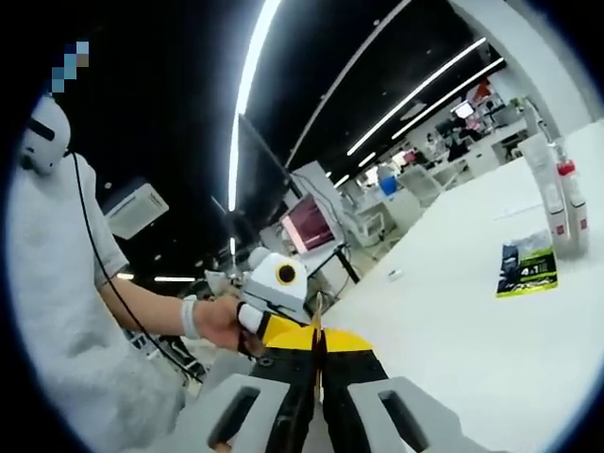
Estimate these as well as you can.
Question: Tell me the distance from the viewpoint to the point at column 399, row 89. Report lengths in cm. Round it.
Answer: 314 cm

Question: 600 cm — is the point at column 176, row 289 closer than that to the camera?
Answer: yes

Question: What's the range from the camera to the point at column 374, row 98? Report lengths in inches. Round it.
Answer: 129 in

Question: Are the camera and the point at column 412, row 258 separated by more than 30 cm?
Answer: yes

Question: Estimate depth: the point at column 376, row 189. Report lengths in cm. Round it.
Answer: 316 cm

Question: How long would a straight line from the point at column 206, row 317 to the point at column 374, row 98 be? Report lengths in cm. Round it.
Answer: 448 cm

